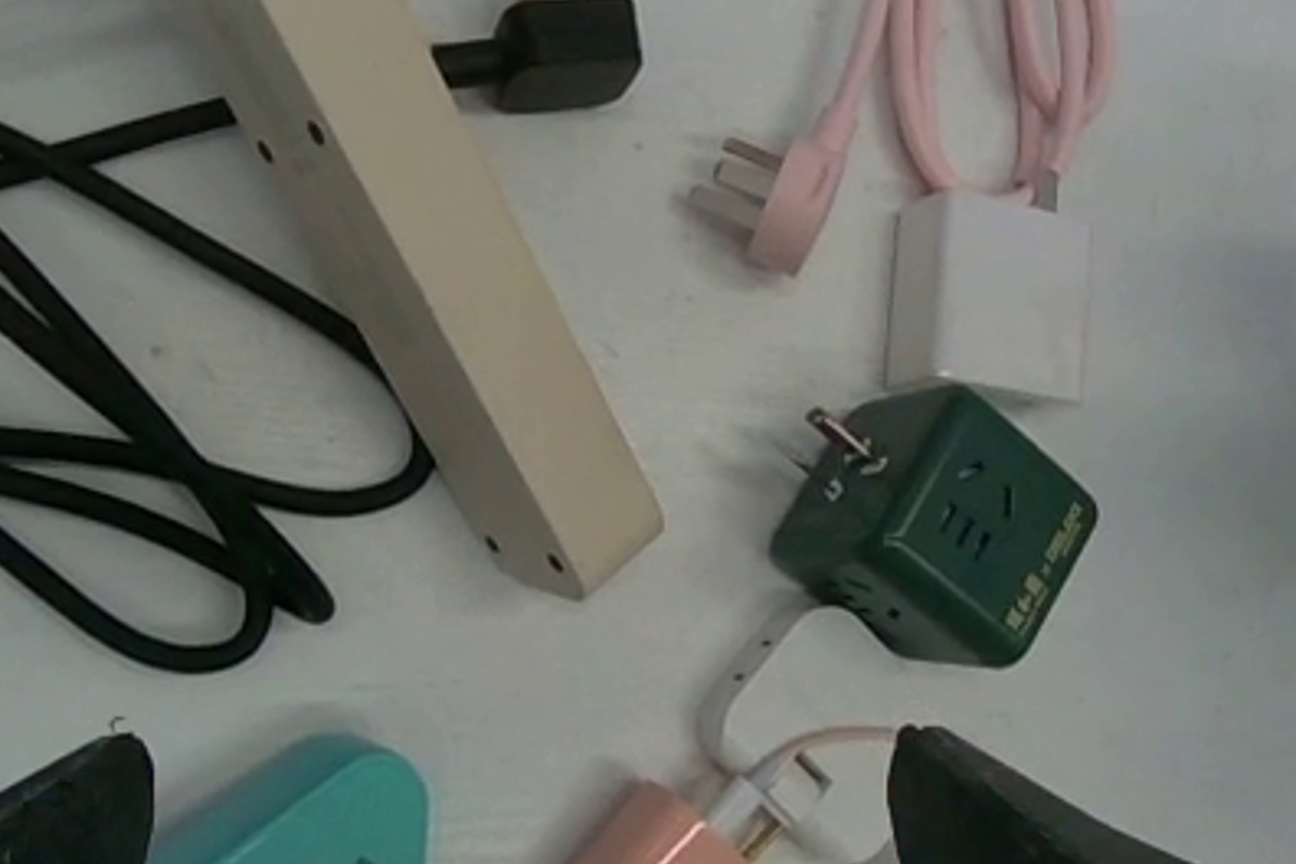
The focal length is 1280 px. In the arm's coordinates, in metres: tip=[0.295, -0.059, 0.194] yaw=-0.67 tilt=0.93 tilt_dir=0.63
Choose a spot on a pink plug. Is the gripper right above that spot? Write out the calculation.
Pink plug: pixel (774, 194)
Spot straight below the gripper: (299, 652)
Gap right in the image: about 0.117 m
Gap up in the image: about 0.121 m
Image right, in the arm's axes = (cos(yaw), sin(yaw)) = (cos(-0.67), sin(-0.67)) = (0.784, -0.621)
Image up, in the arm's axes = (-sin(yaw), cos(yaw)) = (0.621, 0.784)
Move = gap right * image right + gap up * image up = 0.117 * (0.784, -0.621) + 0.121 * (0.621, 0.784) = (0.167, 0.022) m
New position = tip + move = (0.295, -0.059) + (0.167, 0.022) = (0.462, -0.037) m
Distance to move = sqrt(0.167^2 + 0.022^2) = 0.168 m
Lined up (within 0.02 m)? 0.168 >= 0.02, so no
